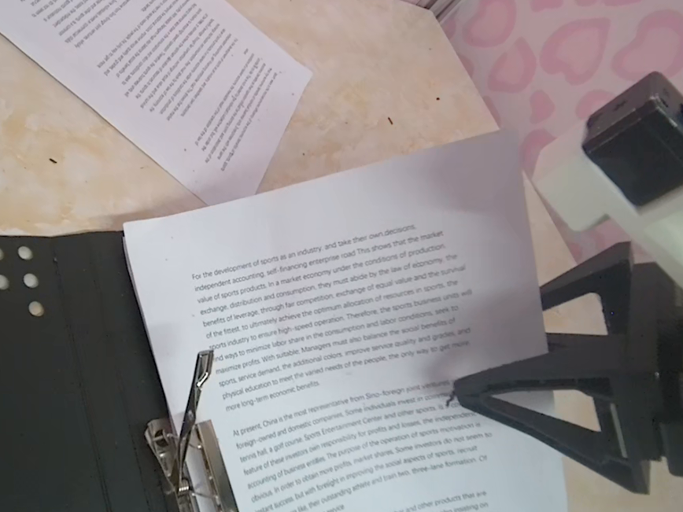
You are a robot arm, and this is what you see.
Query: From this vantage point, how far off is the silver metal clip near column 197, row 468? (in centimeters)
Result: Approximately 24.1 cm
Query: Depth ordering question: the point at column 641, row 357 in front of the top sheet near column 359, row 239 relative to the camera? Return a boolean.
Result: True
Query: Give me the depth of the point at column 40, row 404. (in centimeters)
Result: Approximately 21.5 cm
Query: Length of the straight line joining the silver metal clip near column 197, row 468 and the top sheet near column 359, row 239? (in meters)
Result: Approximately 0.143 m
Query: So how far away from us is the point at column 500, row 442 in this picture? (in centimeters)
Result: Approximately 32.5 cm
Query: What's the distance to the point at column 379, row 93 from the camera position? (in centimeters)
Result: Approximately 59.5 cm
